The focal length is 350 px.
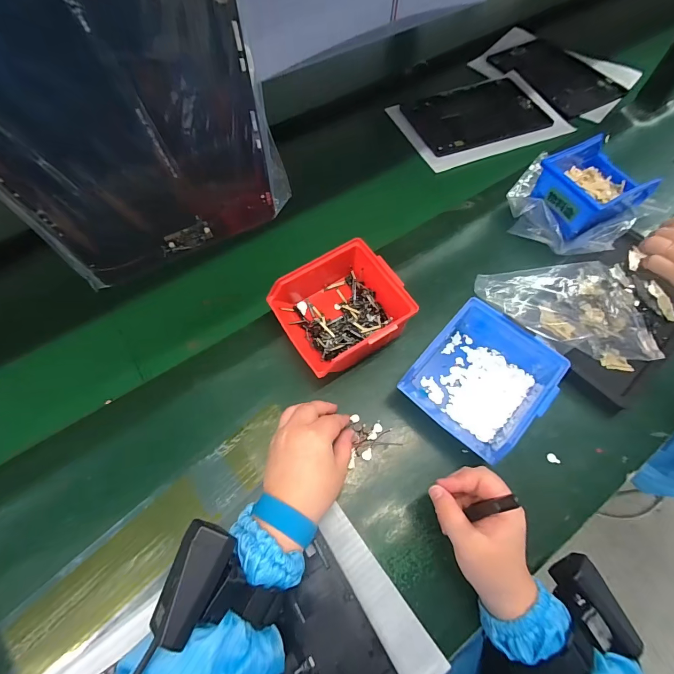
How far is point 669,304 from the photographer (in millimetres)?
445

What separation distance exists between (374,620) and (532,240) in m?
0.505

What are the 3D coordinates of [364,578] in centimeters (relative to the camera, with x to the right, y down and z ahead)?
(2.6, 22.7, 33.0)

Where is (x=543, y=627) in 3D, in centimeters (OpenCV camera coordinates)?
(15.8, 22.2, 26.9)

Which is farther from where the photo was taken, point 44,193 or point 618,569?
point 618,569

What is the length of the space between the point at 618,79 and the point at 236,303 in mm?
844

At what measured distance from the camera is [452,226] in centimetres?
52.9

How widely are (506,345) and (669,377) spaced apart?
7.77 inches

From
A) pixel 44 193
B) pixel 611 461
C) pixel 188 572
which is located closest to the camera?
pixel 44 193

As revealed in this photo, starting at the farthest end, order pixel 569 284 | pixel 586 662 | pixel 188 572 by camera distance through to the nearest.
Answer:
pixel 569 284 → pixel 586 662 → pixel 188 572

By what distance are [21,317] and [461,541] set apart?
2.169ft

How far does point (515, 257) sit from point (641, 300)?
0.161 meters

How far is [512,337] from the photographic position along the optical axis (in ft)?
1.290

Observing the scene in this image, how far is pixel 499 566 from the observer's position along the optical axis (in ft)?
0.923

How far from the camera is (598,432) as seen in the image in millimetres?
388

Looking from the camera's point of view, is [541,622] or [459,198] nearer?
[541,622]

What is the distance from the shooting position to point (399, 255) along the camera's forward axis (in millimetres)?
503

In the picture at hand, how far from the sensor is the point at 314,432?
0.311m

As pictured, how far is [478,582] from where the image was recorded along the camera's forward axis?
28.7 centimetres

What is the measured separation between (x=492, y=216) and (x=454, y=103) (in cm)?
28.0

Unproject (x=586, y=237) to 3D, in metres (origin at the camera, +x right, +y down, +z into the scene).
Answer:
(0.341, -0.136, 0.482)

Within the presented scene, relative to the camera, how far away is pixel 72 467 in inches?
15.36

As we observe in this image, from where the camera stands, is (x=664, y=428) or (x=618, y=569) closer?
(x=664, y=428)
